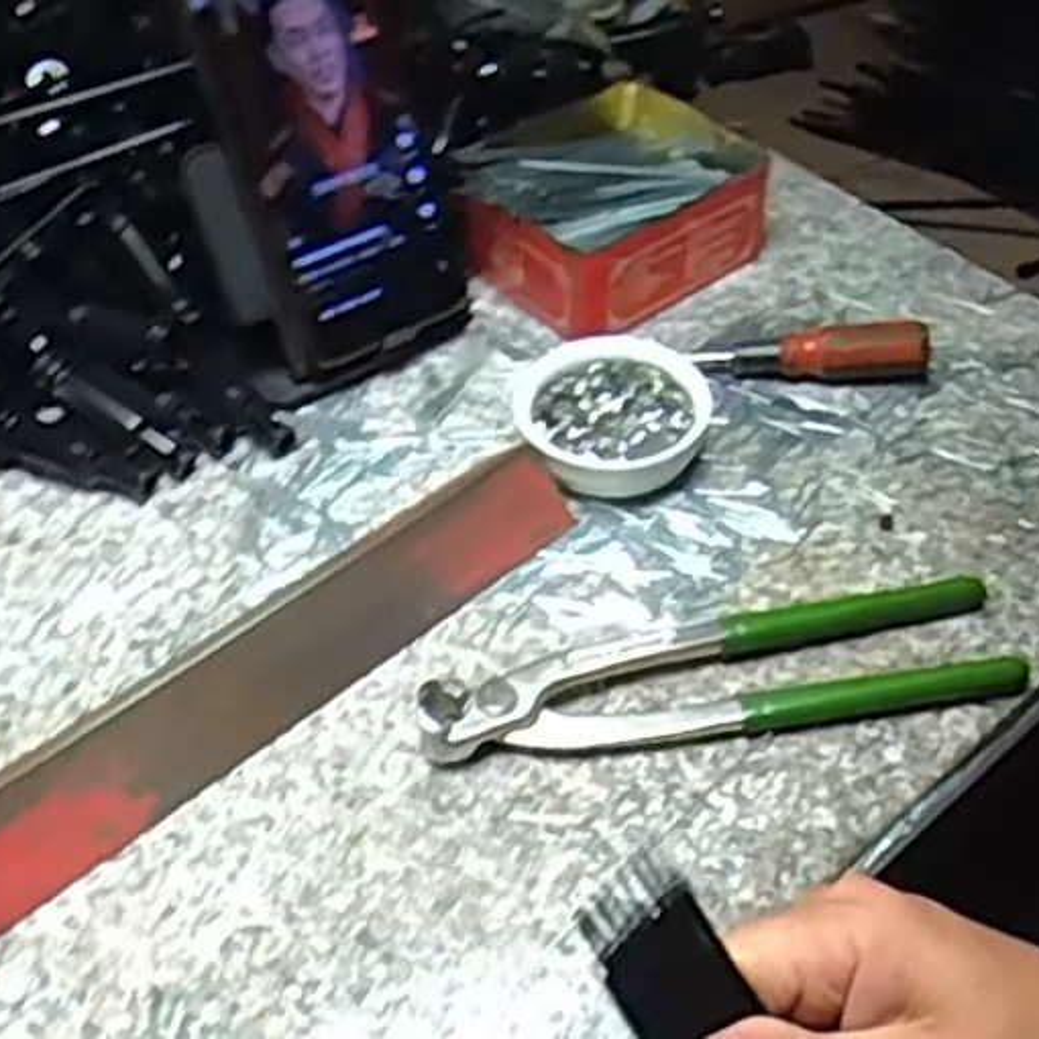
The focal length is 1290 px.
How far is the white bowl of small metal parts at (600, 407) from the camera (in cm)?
50.3
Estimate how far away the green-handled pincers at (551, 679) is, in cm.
42.7
